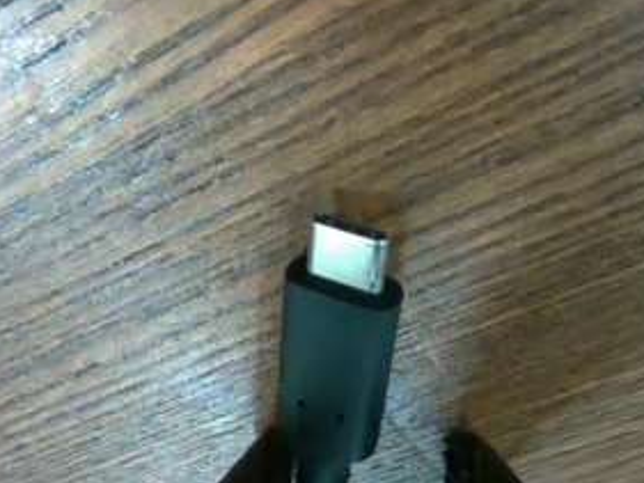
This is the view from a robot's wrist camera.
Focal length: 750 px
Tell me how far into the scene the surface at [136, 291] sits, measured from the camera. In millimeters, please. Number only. 85
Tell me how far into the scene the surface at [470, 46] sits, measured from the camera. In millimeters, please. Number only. 66
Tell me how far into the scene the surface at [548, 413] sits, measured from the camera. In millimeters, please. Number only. 90
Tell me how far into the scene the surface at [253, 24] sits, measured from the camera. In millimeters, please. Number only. 67
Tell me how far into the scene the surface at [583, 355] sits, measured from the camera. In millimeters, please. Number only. 85
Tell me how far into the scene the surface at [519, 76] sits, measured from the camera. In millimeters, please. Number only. 68
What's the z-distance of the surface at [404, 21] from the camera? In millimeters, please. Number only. 66
